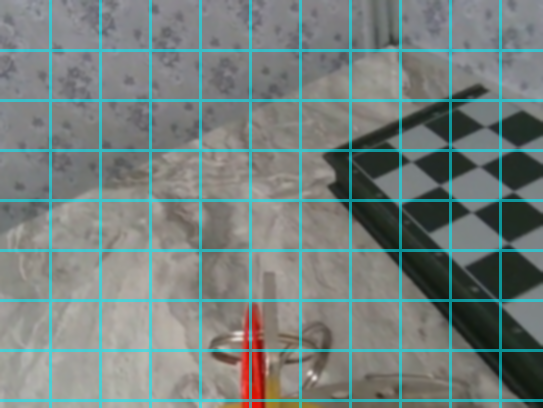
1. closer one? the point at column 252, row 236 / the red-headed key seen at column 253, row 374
The red-headed key seen at column 253, row 374 is closest.
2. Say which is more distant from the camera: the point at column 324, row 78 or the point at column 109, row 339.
I think the point at column 324, row 78.
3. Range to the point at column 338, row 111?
Maybe 621 millimeters.
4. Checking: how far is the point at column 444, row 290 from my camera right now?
Around 386 millimeters.
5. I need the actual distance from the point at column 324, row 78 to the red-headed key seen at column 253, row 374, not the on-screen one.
Looks like 646 millimeters.
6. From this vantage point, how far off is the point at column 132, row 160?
Somewhere near 675 millimeters.
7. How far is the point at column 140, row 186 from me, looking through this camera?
The point at column 140, row 186 sits about 591 millimeters away.
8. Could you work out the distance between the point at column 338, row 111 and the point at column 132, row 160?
About 270 millimeters.
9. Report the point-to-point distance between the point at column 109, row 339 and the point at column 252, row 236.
My estimate is 161 millimeters.
